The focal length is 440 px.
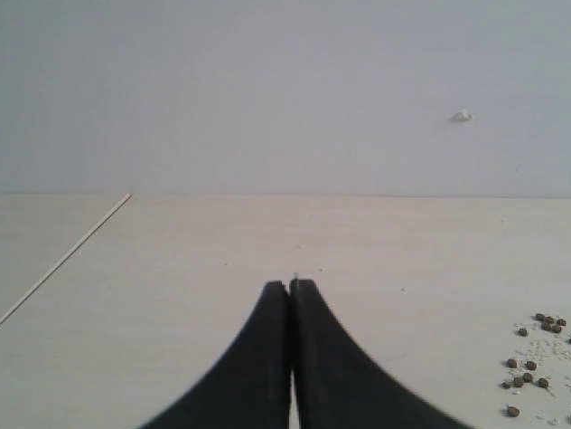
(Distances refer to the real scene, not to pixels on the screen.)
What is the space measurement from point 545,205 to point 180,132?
54.7 cm

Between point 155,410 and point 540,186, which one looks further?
point 540,186

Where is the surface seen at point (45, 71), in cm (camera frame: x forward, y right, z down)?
(66.3, -36.0, -21.4)

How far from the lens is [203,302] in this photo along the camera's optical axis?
19.10 inches

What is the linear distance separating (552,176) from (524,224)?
0.344 feet

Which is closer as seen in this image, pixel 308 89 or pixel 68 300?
pixel 68 300

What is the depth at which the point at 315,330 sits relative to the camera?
0.293 feet

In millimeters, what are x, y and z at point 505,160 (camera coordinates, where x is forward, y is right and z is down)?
(639, 314, -77)

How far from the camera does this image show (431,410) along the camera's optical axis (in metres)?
0.063

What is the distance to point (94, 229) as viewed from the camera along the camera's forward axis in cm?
65.7

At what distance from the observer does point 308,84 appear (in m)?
0.618

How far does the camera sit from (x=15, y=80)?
0.677 m

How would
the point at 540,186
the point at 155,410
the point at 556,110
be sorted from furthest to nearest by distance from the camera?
the point at 540,186 > the point at 556,110 > the point at 155,410

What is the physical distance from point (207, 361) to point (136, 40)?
45.2 cm

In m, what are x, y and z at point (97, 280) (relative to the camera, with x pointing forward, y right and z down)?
(0.537, -0.225, 0.078)

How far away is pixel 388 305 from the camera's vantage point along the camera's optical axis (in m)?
0.465

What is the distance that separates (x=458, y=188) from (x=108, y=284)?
0.504 meters

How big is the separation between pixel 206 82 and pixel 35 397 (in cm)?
43.8

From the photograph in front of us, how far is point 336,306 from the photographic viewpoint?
468 mm

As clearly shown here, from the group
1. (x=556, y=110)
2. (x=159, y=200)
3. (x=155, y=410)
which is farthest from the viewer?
(x=159, y=200)

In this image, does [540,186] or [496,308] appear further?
[540,186]

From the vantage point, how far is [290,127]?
0.656m

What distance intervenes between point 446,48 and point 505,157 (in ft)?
0.600
